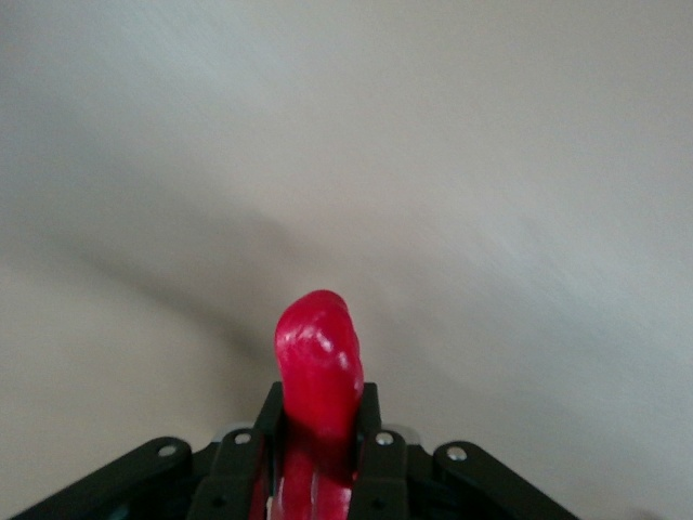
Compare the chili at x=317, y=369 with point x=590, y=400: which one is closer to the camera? The nearer one is the chili at x=317, y=369.
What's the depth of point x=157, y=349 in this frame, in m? Point x=157, y=349 sits about 0.222m away.
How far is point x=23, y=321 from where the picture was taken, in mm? That's 216mm.
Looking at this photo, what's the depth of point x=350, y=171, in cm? About 20.4cm.
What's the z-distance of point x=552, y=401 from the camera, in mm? Maybe 235mm.
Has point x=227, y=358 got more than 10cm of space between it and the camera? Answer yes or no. yes
